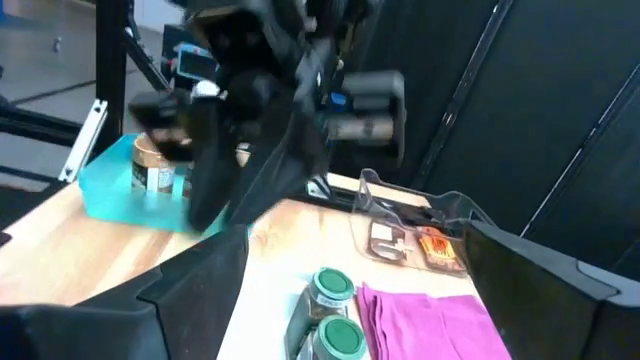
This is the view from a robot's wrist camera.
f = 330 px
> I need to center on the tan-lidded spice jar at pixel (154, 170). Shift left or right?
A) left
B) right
A)
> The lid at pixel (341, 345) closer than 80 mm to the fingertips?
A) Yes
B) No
B)
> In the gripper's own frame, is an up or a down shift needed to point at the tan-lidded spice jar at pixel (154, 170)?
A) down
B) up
A)
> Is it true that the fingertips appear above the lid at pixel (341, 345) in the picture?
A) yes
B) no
A)
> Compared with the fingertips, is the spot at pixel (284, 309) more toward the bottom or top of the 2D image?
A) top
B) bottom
B)
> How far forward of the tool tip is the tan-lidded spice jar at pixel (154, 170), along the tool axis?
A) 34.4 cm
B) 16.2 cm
A)
